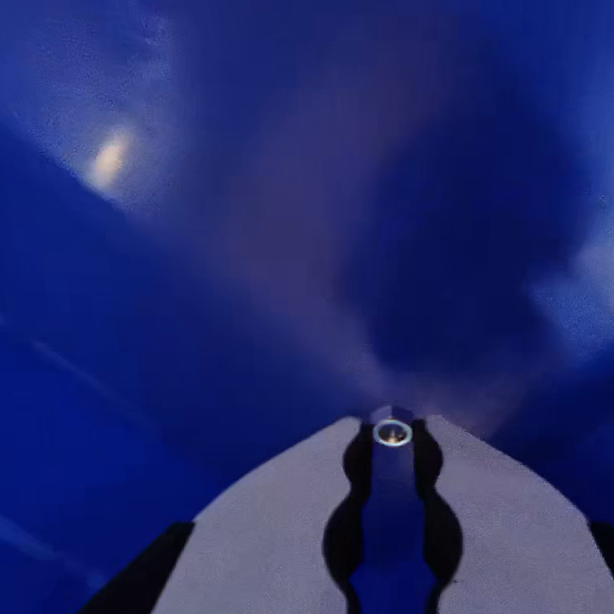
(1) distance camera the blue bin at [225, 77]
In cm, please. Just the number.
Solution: 13.6
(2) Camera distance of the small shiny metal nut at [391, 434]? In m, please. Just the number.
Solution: 0.137
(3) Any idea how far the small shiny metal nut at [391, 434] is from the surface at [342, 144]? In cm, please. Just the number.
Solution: 6.1
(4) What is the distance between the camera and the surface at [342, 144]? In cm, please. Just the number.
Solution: 13.4
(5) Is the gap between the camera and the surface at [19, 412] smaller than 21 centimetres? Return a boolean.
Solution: true
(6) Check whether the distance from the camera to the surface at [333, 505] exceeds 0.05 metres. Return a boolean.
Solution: true
